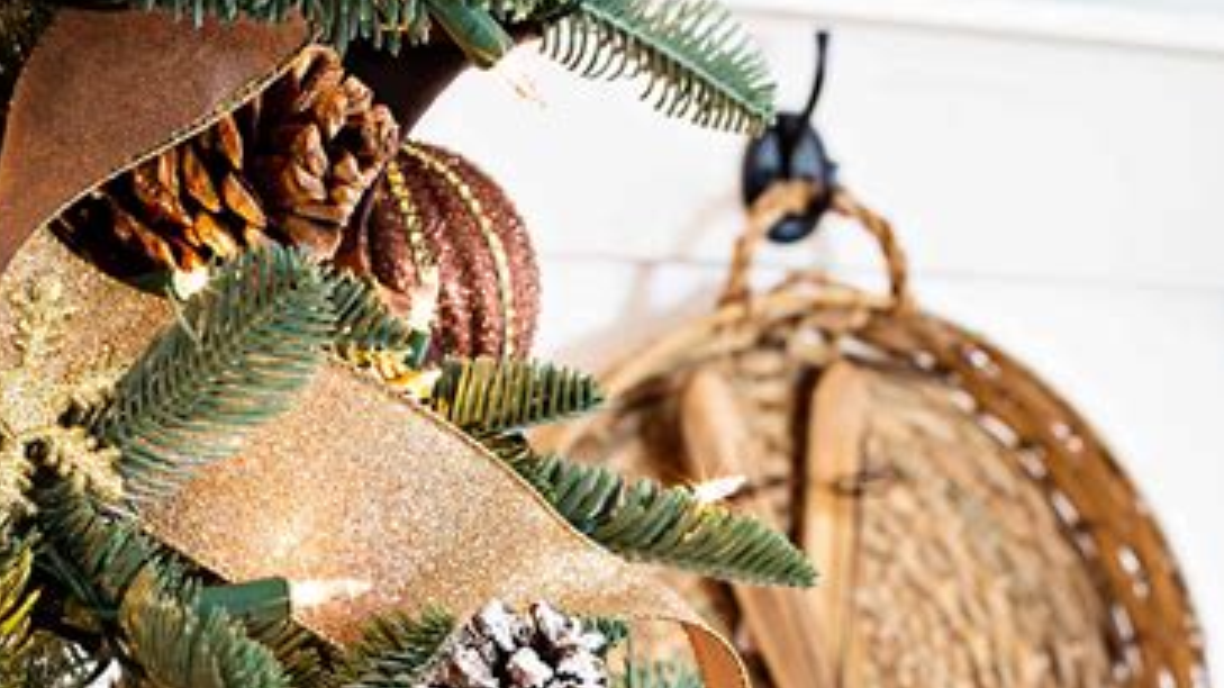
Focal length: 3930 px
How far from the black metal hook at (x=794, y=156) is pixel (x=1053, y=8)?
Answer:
186 mm
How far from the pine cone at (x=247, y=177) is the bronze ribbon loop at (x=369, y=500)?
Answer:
100 mm
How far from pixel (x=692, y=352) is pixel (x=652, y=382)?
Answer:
27 mm
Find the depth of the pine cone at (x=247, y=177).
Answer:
990 mm
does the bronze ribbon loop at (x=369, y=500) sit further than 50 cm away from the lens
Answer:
Yep
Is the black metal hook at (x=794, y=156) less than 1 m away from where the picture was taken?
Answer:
Nope
